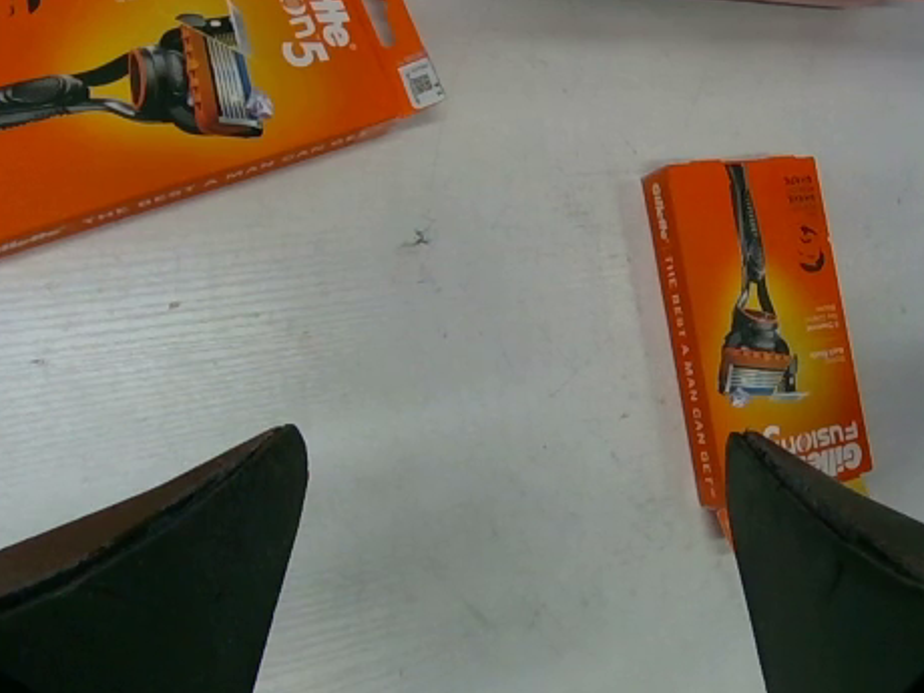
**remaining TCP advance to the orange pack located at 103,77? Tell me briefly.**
Close to 0.185 meters.

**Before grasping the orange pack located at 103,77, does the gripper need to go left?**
Yes

